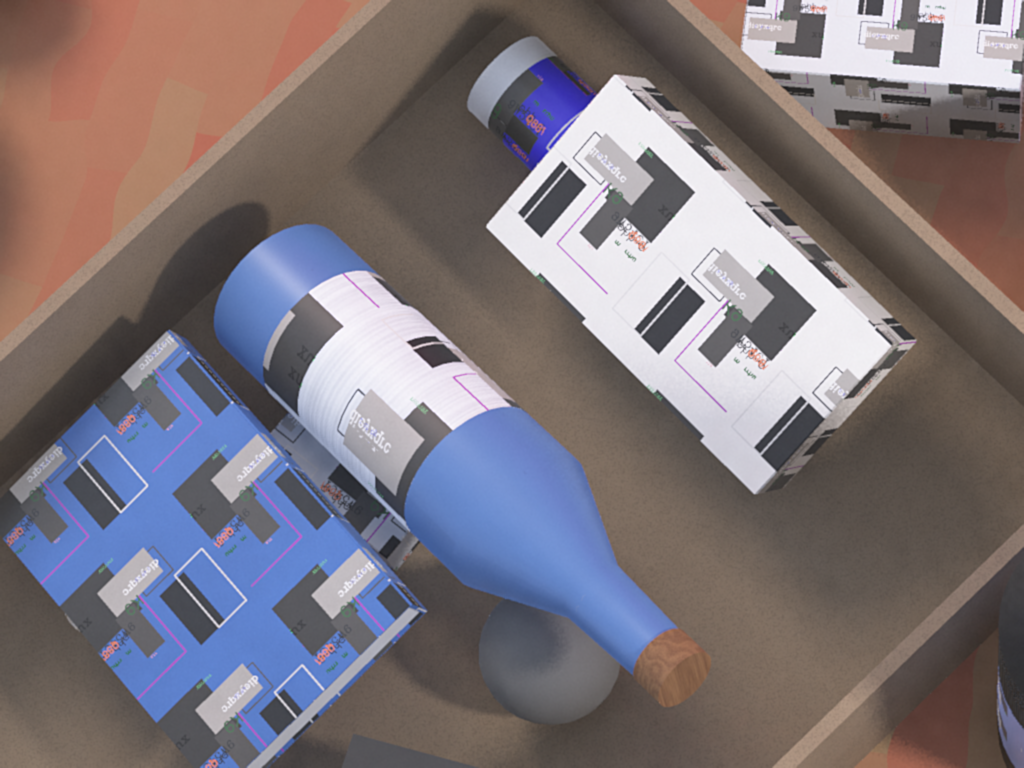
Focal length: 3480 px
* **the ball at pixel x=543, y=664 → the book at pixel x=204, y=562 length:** 0.17 metres
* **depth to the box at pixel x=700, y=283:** 1.61 metres
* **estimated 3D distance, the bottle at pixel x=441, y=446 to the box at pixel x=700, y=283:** 0.15 metres
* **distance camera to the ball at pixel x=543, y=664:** 1.59 metres
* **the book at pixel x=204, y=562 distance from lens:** 1.62 metres
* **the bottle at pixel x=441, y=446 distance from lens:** 1.55 metres
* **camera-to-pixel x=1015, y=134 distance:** 1.69 metres
